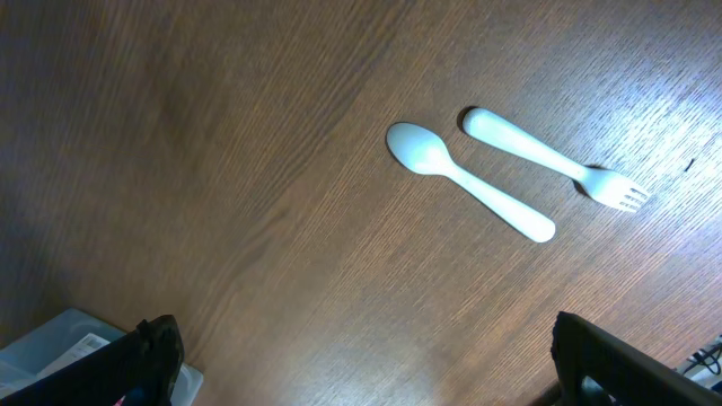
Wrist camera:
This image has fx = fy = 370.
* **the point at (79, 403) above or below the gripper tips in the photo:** Below
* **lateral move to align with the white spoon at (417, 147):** Right: 1.8 inches
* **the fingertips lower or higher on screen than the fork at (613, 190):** Lower
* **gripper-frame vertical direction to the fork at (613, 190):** Down
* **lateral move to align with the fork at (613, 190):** Right: 7.6 inches
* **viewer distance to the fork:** 10.9 inches
